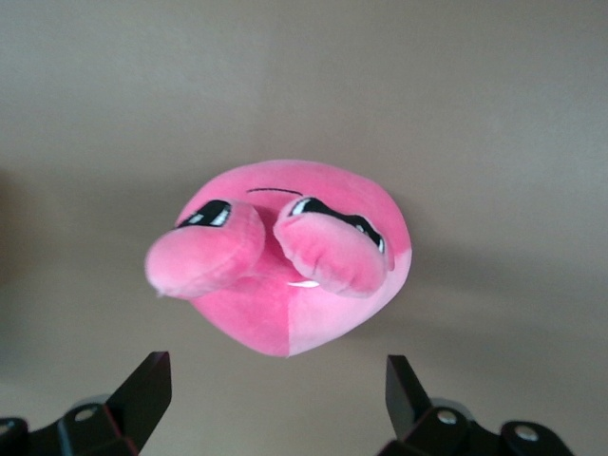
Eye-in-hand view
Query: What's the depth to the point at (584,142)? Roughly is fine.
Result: 0.31 m
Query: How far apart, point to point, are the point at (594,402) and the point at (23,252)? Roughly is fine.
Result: 0.61 m
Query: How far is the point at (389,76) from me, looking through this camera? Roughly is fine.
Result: 0.32 m
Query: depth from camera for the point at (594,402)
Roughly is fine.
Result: 0.36 m
